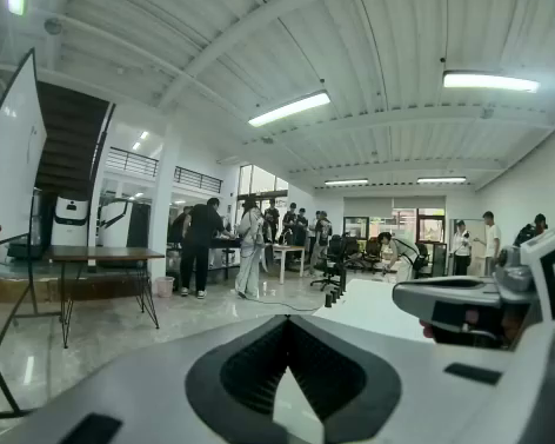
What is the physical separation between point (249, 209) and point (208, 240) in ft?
2.54

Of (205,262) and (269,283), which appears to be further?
(269,283)

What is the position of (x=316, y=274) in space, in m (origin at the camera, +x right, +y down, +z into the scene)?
(1.040, 1.407, 4.526)

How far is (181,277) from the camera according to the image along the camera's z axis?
2399 mm

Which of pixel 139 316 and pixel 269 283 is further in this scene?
pixel 269 283

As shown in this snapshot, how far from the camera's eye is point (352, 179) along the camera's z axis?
4.49 metres

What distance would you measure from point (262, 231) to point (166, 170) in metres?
1.77

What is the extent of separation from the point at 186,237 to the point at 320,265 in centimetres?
246.4

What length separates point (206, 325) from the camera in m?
1.68

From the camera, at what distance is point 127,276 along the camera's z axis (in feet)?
6.64

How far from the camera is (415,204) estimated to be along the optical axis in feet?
14.37

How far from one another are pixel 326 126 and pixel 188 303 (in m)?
3.41

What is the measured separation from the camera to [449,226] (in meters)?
3.85

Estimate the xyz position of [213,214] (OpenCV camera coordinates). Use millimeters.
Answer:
(-928, -104, 2506)

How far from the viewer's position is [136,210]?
8.092ft

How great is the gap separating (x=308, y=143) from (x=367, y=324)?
3413 mm

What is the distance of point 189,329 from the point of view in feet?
5.08

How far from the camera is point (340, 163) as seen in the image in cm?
423.1

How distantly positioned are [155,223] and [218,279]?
1653 millimetres

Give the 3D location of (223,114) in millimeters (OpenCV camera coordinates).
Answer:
(-914, -1813, 2709)

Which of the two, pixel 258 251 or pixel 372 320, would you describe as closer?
pixel 372 320

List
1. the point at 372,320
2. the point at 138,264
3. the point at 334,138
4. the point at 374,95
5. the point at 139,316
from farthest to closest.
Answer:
1. the point at 334,138
2. the point at 138,264
3. the point at 374,95
4. the point at 139,316
5. the point at 372,320

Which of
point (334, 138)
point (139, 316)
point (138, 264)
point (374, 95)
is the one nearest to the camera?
point (139, 316)
